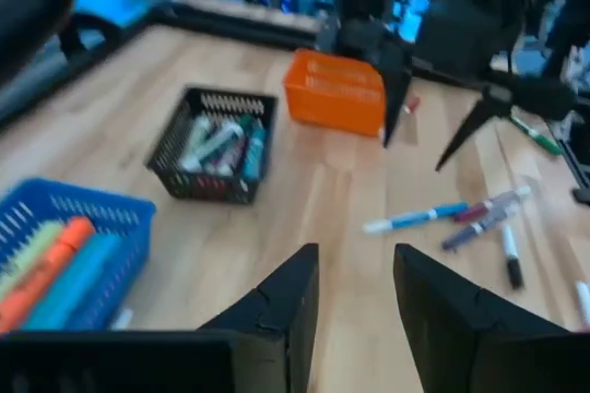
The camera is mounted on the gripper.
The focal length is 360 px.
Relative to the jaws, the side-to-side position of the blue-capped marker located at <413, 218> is 8.4 centimetres to the right.
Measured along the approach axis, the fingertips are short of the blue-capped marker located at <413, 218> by 26.2 centimetres.
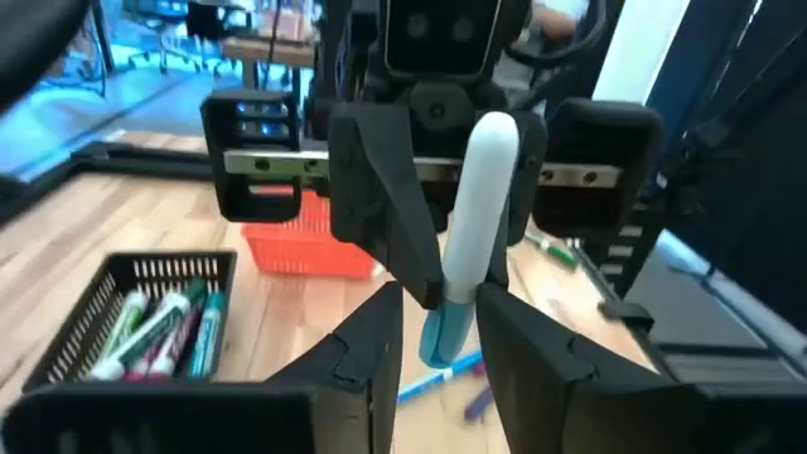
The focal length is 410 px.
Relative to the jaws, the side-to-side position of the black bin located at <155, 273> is 25.1 centimetres to the left.
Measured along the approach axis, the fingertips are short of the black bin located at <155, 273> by 25.4 centimetres.
